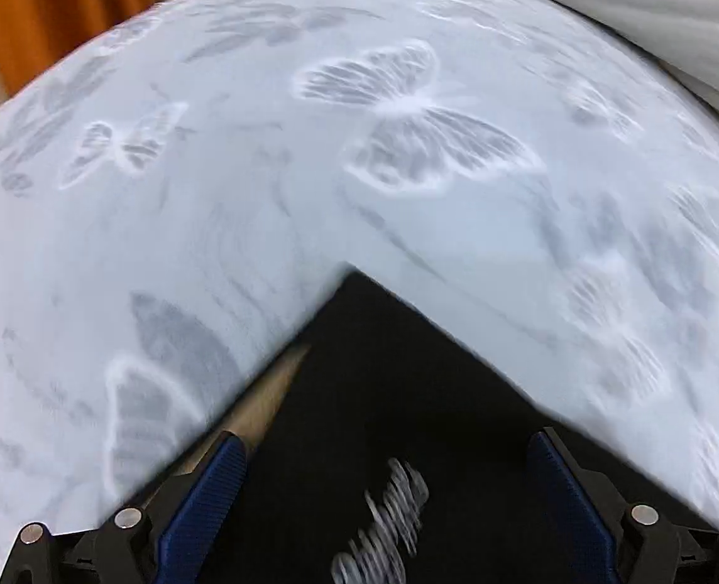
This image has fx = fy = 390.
Question: The pale blue bedsheet located at x=322, y=192 further away than the blurred white script logo located at x=379, y=537?
Answer: yes

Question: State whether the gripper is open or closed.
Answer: The gripper is open.

Question: The light tan strip located at x=273, y=393 is how far from the pale blue bedsheet located at x=322, y=192? Use a full sentence.
Answer: From the pale blue bedsheet located at x=322, y=192 to the light tan strip located at x=273, y=393 it is 78 millimeters.

Question: Does the point located at x=386, y=412 lie beyond 200 millimeters of the camera?
Answer: no

Question: Need depth of point x=516, y=574 from the camera. Use a full sentence.
Answer: The camera is separated from point x=516, y=574 by 91 millimeters.

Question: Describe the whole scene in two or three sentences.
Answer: A flat black item with a pointed corner, a tan strip and blurred white script-like marking lies on pale blue fabric printed with butterflies and leaves. Two gripper fingers with blue pads show at the bottom, and something orange is visible in the top left corner.

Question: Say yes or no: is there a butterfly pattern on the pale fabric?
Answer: Yes, the pale fabric has a butterfly pattern.

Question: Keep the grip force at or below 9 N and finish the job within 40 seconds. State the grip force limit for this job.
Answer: The grip force limit is 9 N.

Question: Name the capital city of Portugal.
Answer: Lisbon

